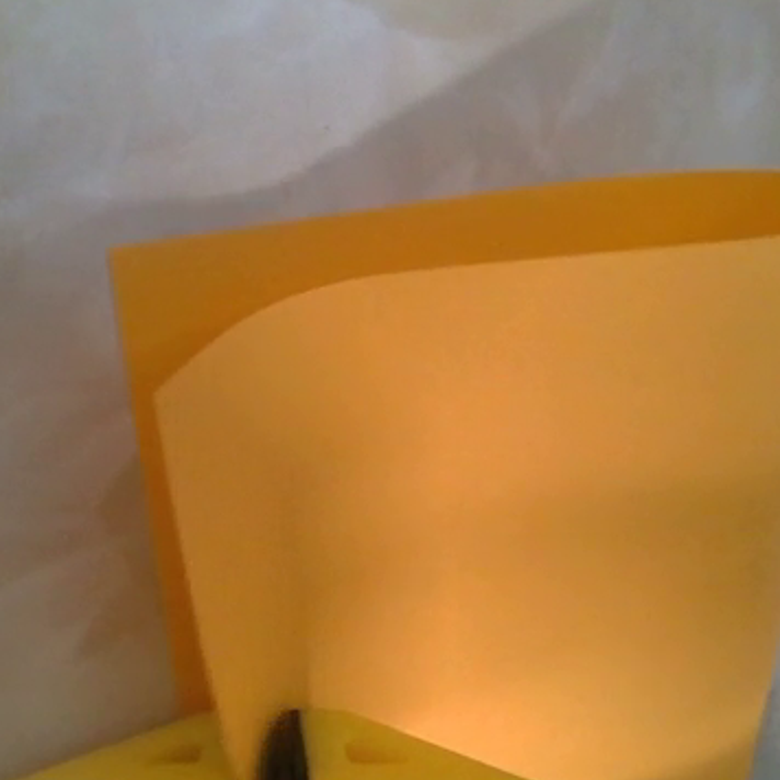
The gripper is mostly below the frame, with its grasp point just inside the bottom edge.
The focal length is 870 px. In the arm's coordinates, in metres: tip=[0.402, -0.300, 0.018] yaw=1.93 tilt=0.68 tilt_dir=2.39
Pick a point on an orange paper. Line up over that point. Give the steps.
Orange paper: pixel (483, 450)
Going straight down, the gripper lands at: (262, 741)
Offset right in the image ~ 0.031 m
Offset up in the image ~ 0.030 m
Image right, in the arm's axes = (cos(yaw), sin(yaw)) = (cos(1.93), sin(1.93)) = (-0.352, 0.936)
Image up, in the arm's axes = (-sin(yaw), cos(yaw)) = (-0.936, -0.352)
Move = offset right * image right + offset up * image up = 0.031 * (-0.352, 0.936) + 0.030 * (-0.936, -0.352) = (-0.039, 0.018) m
Target = tip + move = (0.402, -0.300) + (-0.039, 0.018) = (0.363, -0.282) m
Distance to move = sqrt((-0.039)**2 + 0.018**2) = 0.043 m
Already lined up (within 0.02 m)? 0.043 >= 0.02, so no
